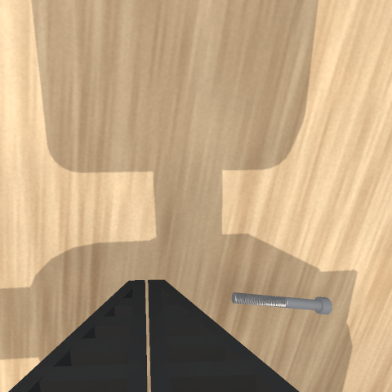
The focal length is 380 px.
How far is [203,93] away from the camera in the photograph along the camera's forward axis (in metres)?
0.085

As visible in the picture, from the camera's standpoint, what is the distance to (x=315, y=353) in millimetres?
121

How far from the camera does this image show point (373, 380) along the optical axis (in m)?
0.130

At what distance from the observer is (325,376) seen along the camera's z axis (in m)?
0.126

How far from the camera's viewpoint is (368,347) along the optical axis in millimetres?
124

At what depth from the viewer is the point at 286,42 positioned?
0.084 metres

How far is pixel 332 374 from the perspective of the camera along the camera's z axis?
0.412ft

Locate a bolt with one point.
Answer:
(285, 302)

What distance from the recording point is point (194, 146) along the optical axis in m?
0.089
